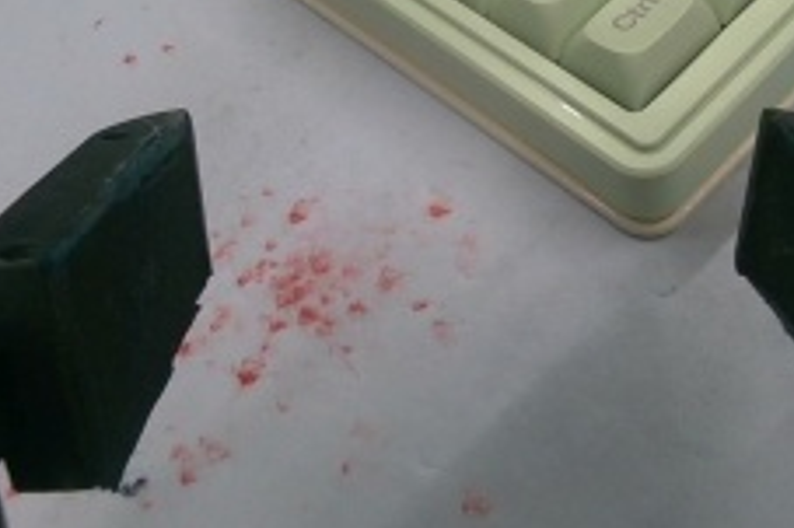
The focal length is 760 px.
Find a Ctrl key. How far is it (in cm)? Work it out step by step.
Location: (648, 33)
Edge pixels: (606, 5), (676, 74)
Apparent span = √((676 − 606)² + (74 − 5)²) = 98 px
Physical span ≈ 1.7 cm
Distance = focal length × physical span / apparent span = 760 × 1.7 / 98 = 13.2 cm
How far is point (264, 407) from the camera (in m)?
0.145
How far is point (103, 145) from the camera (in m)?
0.094
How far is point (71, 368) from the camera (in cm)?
7.3
